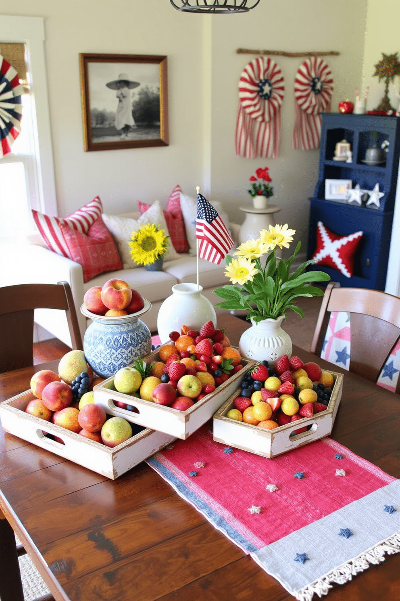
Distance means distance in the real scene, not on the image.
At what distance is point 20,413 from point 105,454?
304mm

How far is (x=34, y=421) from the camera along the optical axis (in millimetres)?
1445

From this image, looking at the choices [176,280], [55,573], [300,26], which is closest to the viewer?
[55,573]

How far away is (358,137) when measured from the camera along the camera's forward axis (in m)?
4.73

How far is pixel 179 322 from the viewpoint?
1743 mm

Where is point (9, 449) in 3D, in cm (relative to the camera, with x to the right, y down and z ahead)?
(-50, 39, 146)

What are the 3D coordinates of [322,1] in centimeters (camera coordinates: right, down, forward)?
(111, -269, 505)

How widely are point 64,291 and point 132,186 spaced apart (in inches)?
99.9

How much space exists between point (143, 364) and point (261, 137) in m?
3.92

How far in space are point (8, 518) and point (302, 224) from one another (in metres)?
4.71

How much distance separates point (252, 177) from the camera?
4.74 meters

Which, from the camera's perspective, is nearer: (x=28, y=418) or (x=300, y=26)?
(x=28, y=418)

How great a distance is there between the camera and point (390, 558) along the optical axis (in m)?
1.11

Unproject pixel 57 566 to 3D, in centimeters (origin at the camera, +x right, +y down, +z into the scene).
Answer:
(-27, 51, 108)

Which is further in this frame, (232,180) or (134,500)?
(232,180)

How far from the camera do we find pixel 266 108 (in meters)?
4.93

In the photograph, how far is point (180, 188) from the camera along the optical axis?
4531 millimetres

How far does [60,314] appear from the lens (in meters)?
3.55

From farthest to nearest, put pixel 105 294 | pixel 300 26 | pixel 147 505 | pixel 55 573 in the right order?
pixel 300 26
pixel 105 294
pixel 147 505
pixel 55 573

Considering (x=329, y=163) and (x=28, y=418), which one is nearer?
(x=28, y=418)

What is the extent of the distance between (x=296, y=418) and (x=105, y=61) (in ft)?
11.4

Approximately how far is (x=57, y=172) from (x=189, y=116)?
127 centimetres

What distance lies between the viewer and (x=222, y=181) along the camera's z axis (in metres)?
4.93
